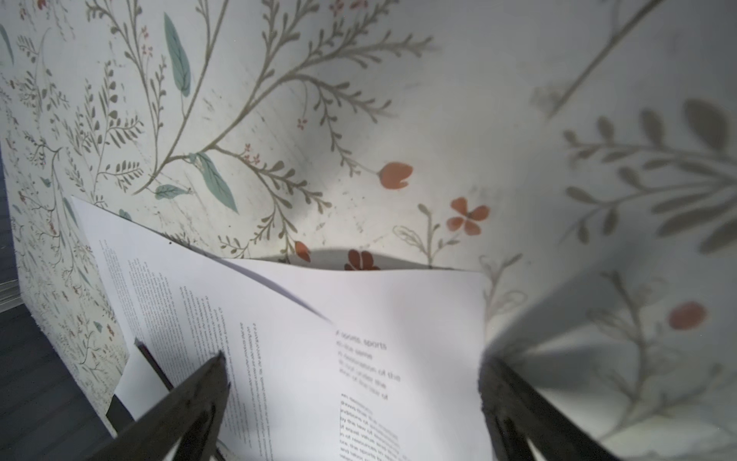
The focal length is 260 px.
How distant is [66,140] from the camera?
8.26 inches

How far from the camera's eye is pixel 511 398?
80 millimetres

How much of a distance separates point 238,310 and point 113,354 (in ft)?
1.151

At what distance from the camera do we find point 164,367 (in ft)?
0.895

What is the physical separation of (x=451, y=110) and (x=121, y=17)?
17.0 cm

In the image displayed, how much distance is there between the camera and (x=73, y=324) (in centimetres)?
42.4

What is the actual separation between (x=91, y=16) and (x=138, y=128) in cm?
5.7

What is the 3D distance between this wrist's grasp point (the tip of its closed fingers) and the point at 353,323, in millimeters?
27

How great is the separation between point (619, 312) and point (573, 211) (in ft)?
0.097

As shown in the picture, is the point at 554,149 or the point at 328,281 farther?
the point at 328,281

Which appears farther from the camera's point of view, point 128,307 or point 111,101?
point 128,307

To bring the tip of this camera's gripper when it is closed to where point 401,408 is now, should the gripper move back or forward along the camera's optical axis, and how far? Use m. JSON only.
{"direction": "forward", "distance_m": 0.028}

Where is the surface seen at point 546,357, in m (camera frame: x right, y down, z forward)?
(0.062, 0.040, 0.083)

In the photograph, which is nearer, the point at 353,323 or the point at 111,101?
the point at 353,323

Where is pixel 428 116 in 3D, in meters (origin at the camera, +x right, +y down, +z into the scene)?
(0.022, -0.030, 0.078)

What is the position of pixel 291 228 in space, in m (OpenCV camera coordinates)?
(-0.029, 0.001, 0.119)

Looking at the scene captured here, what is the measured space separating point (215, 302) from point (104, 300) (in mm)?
238

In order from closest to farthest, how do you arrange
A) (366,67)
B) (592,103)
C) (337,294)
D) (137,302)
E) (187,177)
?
(592,103)
(366,67)
(337,294)
(187,177)
(137,302)

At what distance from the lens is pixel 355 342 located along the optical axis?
123 millimetres

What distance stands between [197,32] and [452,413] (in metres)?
0.186

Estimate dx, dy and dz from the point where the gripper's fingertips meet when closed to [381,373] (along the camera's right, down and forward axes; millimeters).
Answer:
(13, 15, 27)

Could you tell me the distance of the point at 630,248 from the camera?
6.5cm

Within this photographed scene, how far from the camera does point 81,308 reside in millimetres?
368

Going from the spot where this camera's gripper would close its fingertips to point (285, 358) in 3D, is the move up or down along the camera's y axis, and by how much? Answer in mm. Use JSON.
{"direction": "down", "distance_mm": 25}

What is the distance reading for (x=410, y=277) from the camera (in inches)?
3.86

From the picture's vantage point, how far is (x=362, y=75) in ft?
0.273

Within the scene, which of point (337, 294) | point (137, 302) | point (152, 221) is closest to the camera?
point (337, 294)
